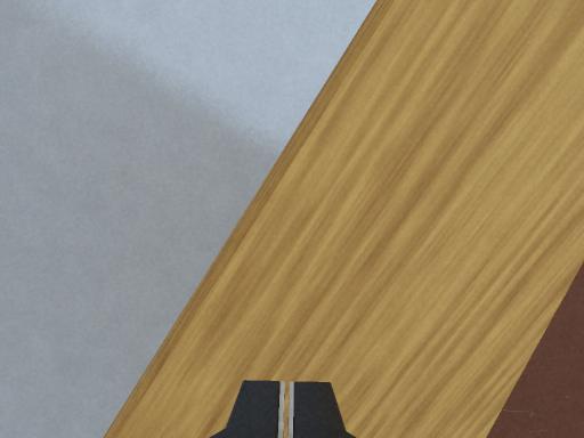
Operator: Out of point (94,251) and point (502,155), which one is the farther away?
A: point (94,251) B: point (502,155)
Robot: A: point (94,251)
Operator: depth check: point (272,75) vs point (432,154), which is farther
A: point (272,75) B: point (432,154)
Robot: A: point (272,75)
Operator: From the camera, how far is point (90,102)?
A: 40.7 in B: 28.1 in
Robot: A: 40.7 in
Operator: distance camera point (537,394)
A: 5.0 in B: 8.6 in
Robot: B: 8.6 in
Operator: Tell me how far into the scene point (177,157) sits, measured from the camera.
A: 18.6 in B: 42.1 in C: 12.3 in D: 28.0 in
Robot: B: 42.1 in
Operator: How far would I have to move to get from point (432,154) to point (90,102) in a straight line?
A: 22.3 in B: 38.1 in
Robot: B: 38.1 in
